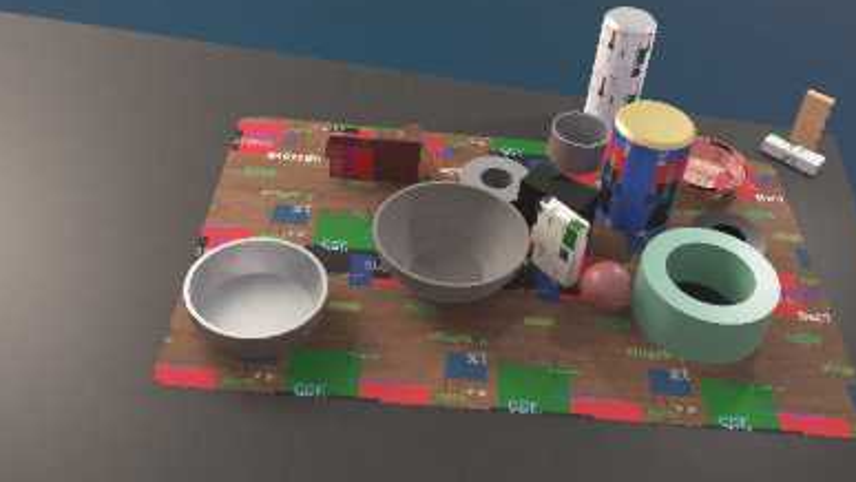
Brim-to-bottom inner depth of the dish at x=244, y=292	3.0 centimetres
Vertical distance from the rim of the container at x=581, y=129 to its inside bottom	2.9 centimetres
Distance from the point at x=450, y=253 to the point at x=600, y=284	13.8 centimetres
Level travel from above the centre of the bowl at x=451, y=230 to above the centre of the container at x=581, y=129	23.3 centimetres
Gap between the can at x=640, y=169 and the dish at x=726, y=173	2.4 centimetres
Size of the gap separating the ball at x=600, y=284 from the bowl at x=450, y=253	5.5 centimetres
